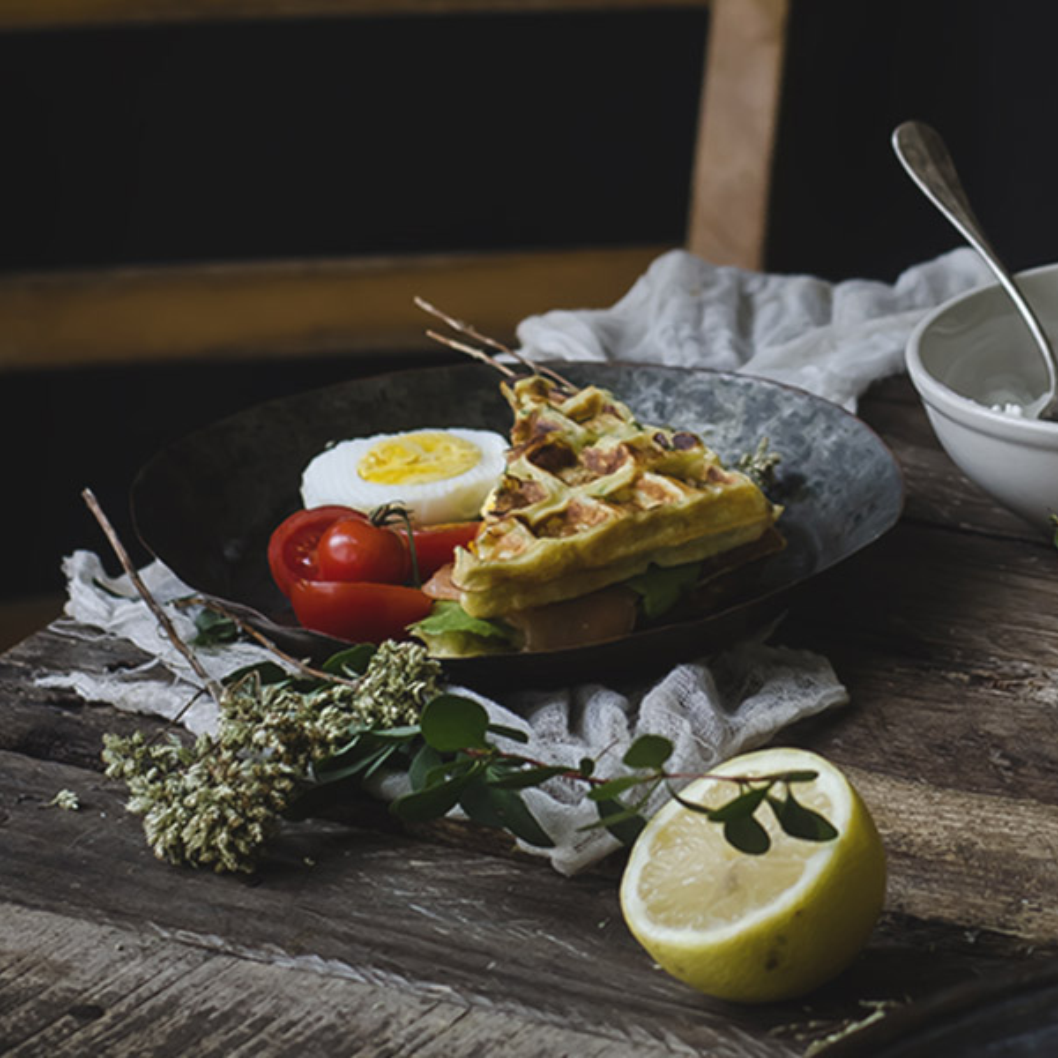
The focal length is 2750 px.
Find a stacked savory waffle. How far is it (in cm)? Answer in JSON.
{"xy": [602, 515], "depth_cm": 80.2}
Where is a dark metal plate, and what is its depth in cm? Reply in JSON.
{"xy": [725, 409], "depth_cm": 94.2}
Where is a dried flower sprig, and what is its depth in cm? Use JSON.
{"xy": [372, 736], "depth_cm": 75.4}
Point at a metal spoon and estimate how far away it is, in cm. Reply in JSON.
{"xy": [960, 210], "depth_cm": 92.5}
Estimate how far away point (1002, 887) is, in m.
0.715
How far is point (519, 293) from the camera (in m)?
1.192
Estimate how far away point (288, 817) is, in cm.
74.8
